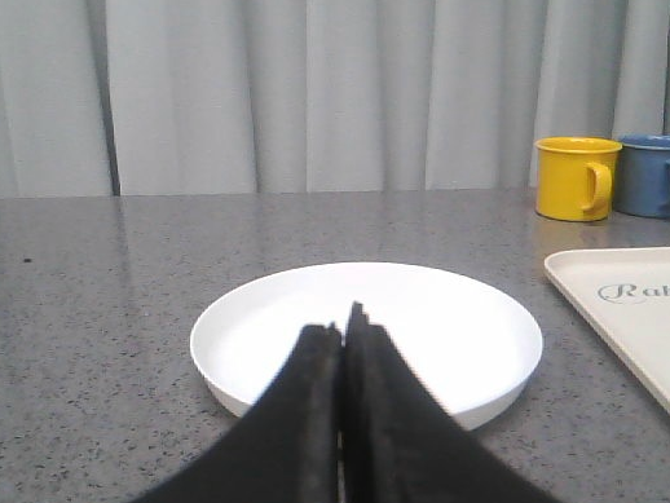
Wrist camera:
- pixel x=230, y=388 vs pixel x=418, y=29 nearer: Pixel x=230, y=388
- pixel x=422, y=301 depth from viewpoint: 16 inches
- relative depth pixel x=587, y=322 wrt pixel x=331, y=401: 12 inches
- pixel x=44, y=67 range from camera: 26 inches
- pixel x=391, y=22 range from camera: 26 inches
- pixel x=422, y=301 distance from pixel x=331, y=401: 13 inches
